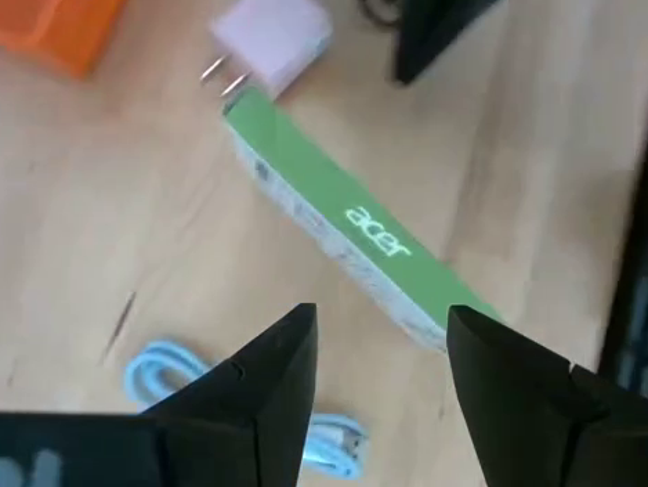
Judging by eye, point [430, 450] is 0.210 meters from the camera.
From the viewpoint of this photo, point [361, 169] is 0.221 meters away.
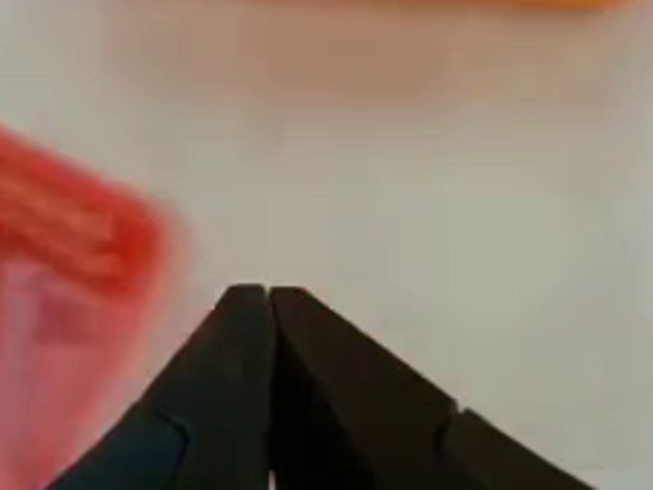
Judging by eye, point [522, 482] is 0.067 meters from the camera.
From the viewpoint of this photo, point [559, 422] is 0.218 meters away.
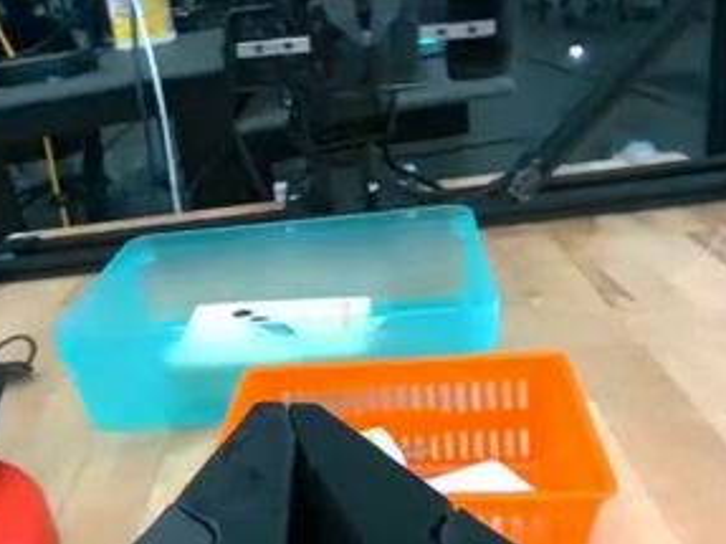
Judging by eye, point [213, 160] is 1.060 meters from the camera.
From the viewpoint of this photo, point [418, 259] is 0.615 meters away.
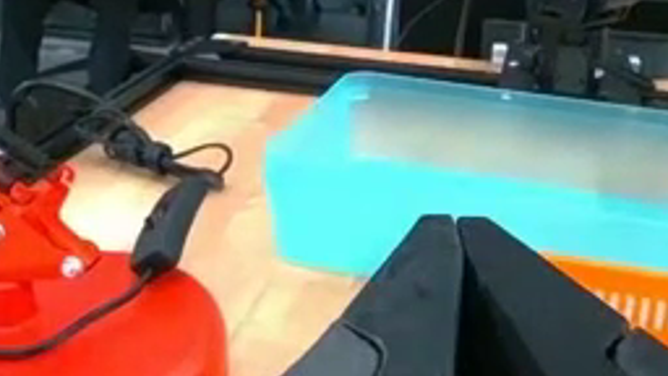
Judging by eye, point [450, 353] is 0.070 meters from the camera.
From the viewpoint of this photo, point [504, 204] is 0.441 meters away.
